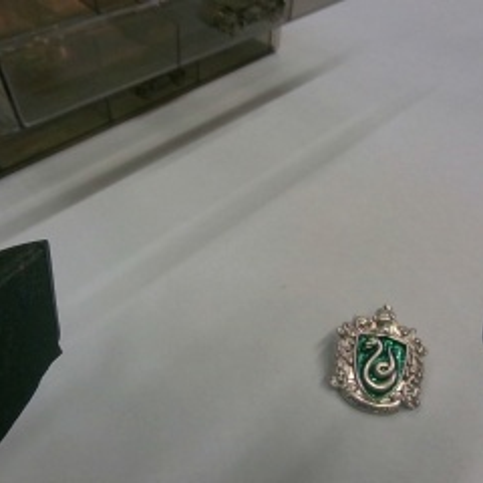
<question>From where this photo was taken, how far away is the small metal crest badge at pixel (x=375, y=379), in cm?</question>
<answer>Approximately 16.2cm</answer>
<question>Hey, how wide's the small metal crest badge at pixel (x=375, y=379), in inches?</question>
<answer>Approximately 1.3in</answer>
